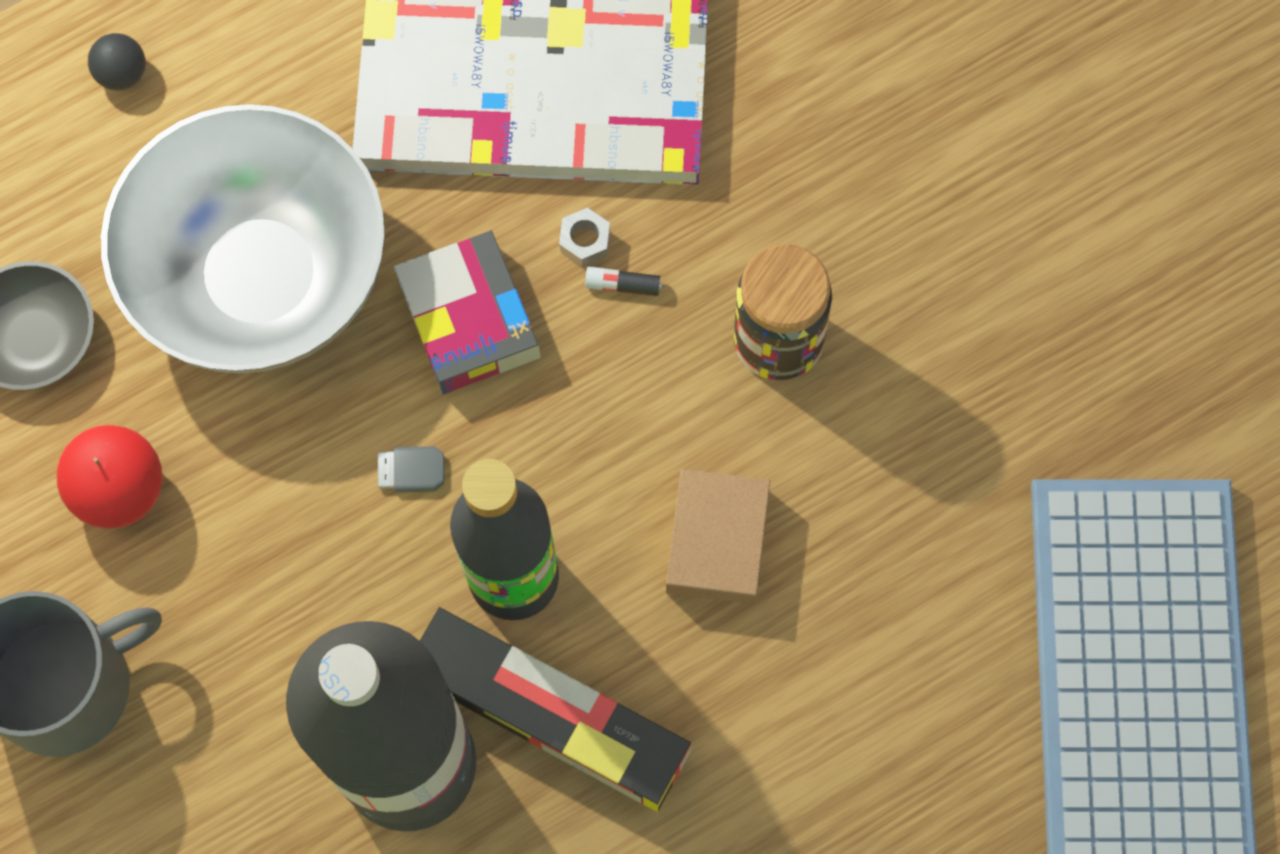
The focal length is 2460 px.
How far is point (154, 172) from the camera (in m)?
1.645
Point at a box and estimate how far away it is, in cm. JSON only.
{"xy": [555, 711], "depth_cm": 155.3}
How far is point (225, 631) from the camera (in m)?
1.607
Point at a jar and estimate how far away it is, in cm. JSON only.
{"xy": [782, 312], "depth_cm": 154.9}
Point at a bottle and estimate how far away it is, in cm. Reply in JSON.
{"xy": [382, 725], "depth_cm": 131.8}
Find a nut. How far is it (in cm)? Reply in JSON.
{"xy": [577, 224], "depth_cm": 167.3}
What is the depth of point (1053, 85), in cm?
171.0
